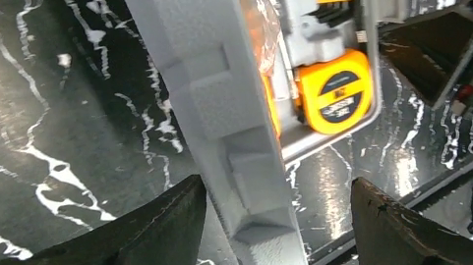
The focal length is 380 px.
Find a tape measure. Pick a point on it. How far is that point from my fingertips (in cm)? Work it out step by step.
Where the fingertips would meet: pixel (276, 184), depth ≈ 14.9 cm
Tape measure: pixel (335, 91), depth ≈ 27.2 cm
Ahead = object depth - fingertip depth = 27.2 - 14.9 = 12.3 cm
Right of the fingertips ≈ 4.0 cm
Down from the fingertips ≈ -5.0 cm
Distance = √(ahead² + right² + down²) = √(12.3² + 4.0² + (-5.0)²) = 13.9 cm
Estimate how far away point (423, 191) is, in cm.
44.5
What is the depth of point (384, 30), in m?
0.272
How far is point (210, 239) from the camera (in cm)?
31.1
